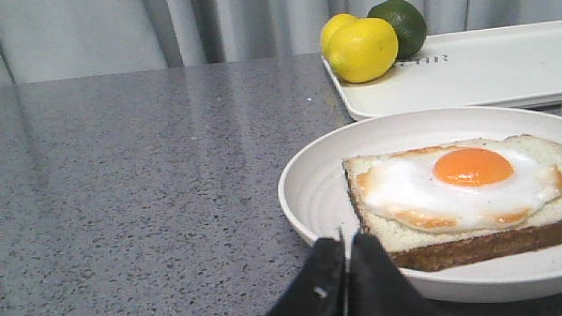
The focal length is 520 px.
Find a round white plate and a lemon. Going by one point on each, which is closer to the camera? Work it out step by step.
Round white plate: at (313, 187), depth ≈ 31.3 cm
Lemon: at (362, 47), depth ≈ 51.4 cm
Compare the depths: 31.3 < 51.4
Answer: round white plate
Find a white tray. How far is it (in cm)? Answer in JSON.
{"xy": [533, 64], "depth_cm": 55.6}
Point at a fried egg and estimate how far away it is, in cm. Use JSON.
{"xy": [467, 187], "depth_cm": 27.0}
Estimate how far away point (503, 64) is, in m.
0.566
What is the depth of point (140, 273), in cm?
26.9
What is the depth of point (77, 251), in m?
0.295
